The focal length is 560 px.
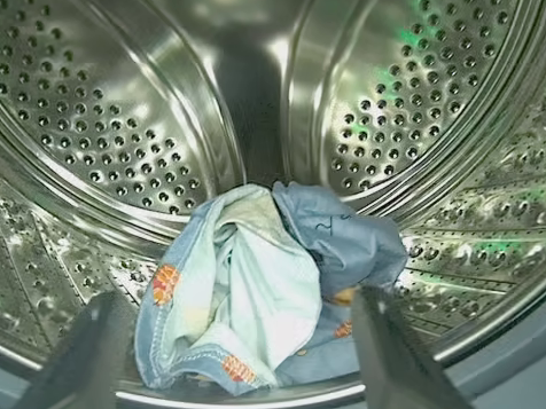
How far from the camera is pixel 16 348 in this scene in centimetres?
24.4

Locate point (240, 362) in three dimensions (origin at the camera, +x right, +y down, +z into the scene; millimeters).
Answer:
(-16, 78, 278)

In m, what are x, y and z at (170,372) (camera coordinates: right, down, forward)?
(-0.049, 0.081, 0.272)

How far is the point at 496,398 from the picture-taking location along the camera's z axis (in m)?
0.225

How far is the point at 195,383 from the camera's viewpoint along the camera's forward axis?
0.911 feet

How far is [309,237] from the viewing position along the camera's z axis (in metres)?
0.300

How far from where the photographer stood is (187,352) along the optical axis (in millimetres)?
277

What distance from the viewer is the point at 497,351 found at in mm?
237

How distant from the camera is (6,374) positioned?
0.235 m

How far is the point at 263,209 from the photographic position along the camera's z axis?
0.301m

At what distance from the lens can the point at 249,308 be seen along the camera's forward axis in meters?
0.287
